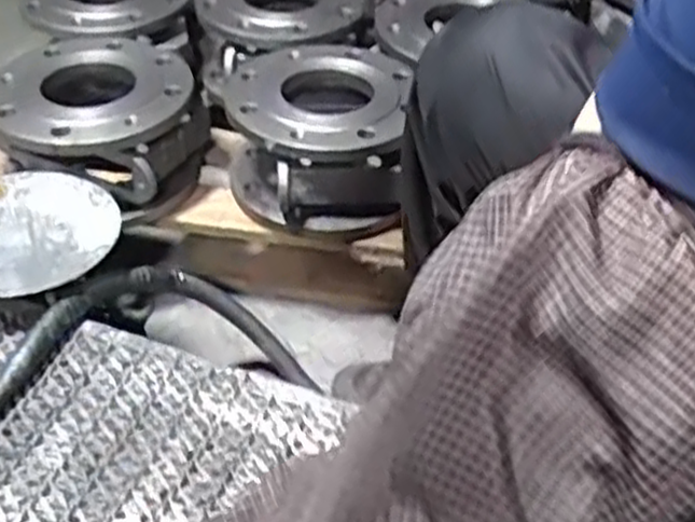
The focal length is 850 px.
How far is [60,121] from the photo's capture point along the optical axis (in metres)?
0.806

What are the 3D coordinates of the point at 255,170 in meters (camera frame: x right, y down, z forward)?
(-0.102, -0.100, 0.946)

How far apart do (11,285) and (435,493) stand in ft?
1.716

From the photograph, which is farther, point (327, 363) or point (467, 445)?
point (327, 363)

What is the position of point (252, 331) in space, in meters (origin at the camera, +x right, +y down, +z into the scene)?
(-0.098, 0.073, 0.873)

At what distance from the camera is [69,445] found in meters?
0.615

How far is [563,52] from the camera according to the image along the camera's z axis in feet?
1.673

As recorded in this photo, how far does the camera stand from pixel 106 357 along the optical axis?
67.8 centimetres

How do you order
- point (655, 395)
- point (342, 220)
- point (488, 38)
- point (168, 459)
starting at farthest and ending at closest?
1. point (342, 220)
2. point (168, 459)
3. point (488, 38)
4. point (655, 395)

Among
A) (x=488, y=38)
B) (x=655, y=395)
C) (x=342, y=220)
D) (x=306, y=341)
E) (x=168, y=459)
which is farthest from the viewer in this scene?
(x=306, y=341)

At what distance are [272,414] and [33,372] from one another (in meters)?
0.189

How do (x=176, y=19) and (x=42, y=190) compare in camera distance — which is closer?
(x=42, y=190)

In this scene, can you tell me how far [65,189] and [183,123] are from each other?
152 millimetres

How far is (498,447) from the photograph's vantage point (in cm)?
23.2

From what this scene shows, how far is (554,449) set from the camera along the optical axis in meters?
0.227

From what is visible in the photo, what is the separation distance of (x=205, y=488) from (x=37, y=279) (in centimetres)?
22.3

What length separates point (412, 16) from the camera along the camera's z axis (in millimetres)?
1028

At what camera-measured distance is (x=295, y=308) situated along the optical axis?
100.4 centimetres

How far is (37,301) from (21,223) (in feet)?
0.252

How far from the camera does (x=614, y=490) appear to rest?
0.739 feet

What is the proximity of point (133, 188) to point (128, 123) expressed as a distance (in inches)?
3.43

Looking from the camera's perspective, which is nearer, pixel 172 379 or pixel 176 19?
pixel 172 379

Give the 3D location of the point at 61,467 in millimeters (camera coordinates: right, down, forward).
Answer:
(-203, 147, 600)
